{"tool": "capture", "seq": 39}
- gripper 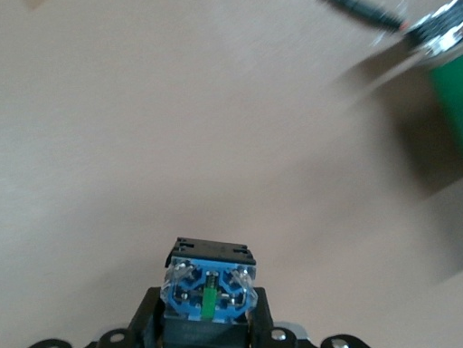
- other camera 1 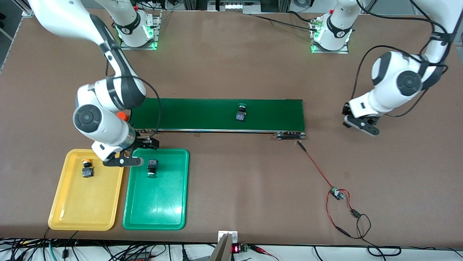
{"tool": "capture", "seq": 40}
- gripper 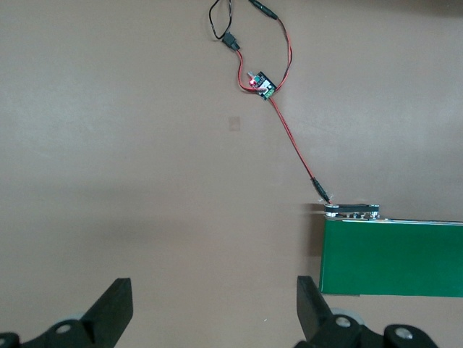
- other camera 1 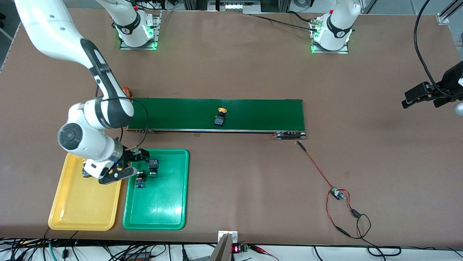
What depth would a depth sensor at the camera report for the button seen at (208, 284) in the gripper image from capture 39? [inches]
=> ~5.1 inches
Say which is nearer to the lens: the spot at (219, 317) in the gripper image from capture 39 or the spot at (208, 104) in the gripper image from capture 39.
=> The spot at (219, 317) in the gripper image from capture 39
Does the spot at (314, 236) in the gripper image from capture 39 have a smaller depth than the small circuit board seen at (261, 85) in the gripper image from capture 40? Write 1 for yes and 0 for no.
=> 1
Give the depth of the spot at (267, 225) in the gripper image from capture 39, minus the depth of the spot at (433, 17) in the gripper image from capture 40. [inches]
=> -11.8 inches
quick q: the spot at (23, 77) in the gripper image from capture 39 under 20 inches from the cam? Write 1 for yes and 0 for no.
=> 1
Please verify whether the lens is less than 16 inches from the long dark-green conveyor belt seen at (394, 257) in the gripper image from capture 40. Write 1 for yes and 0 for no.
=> 0
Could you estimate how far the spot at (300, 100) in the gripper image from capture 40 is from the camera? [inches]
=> ~22.9 inches
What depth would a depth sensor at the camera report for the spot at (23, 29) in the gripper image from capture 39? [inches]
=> ~9.5 inches
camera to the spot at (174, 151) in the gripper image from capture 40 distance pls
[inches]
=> ~23.0 inches
